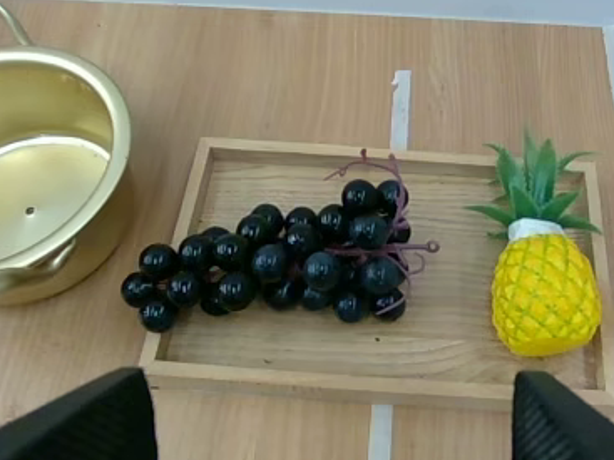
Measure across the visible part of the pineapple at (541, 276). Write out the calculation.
True size ≈ 11.1 cm
Edges: (523, 162), (554, 353)
Size in pixels = √((554 − 523)² + (353 − 162)²) = 193 px
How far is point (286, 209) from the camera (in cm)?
41.9
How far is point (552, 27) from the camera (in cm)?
51.8
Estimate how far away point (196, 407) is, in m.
0.364
